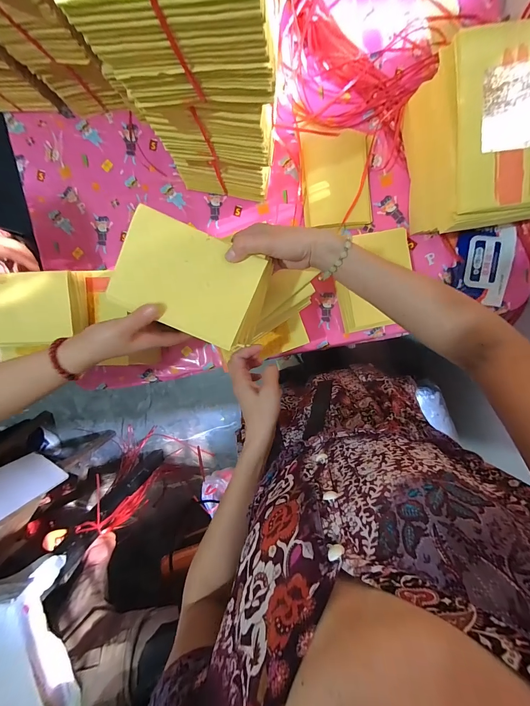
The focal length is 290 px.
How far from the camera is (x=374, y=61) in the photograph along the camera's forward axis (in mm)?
560

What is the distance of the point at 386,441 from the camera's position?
0.293 m

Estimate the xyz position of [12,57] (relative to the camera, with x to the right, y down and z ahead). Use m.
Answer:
(-0.389, -0.457, 0.451)

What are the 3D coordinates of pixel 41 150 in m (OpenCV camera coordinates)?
(-0.457, -0.414, 0.598)

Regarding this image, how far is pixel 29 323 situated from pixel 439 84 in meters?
0.742

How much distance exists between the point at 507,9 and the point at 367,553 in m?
0.947

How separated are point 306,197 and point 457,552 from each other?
58.2cm

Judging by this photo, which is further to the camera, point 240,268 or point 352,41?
point 352,41

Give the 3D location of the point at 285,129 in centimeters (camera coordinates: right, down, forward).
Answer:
(3.9, -43.6, 57.1)

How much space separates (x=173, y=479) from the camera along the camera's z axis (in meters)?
1.452

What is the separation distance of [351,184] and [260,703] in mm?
679

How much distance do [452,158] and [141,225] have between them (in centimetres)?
45.3

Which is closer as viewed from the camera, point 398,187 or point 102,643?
point 398,187

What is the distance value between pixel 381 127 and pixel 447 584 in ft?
2.313

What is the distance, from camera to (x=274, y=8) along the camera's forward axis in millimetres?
465

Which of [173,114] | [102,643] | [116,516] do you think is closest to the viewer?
[173,114]

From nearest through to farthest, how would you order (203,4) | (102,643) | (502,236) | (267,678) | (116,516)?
(267,678) → (203,4) → (502,236) → (102,643) → (116,516)

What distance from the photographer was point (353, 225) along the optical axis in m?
0.582

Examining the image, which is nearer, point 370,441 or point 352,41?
point 370,441

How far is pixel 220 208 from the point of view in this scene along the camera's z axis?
0.602m

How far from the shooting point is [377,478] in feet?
0.797

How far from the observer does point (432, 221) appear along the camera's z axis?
0.511m

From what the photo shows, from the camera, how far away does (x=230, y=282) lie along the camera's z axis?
35.4 cm
